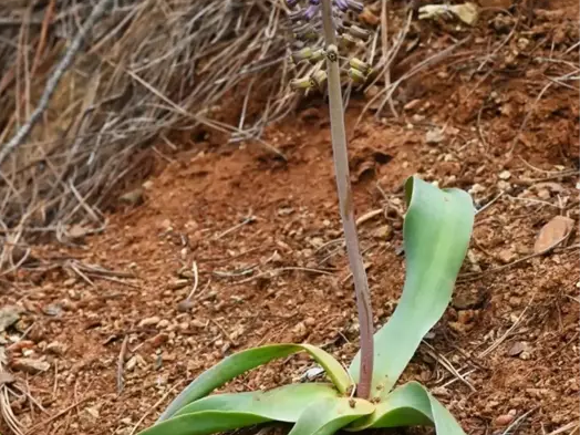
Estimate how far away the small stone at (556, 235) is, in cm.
226.4
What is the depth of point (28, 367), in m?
2.504
